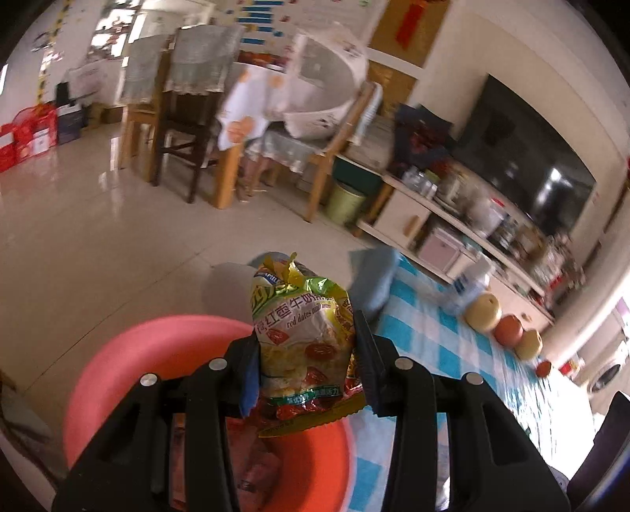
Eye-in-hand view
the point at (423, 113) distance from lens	1.21 m.
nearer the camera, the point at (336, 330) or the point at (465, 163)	The point at (336, 330).
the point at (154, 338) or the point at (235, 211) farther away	The point at (235, 211).
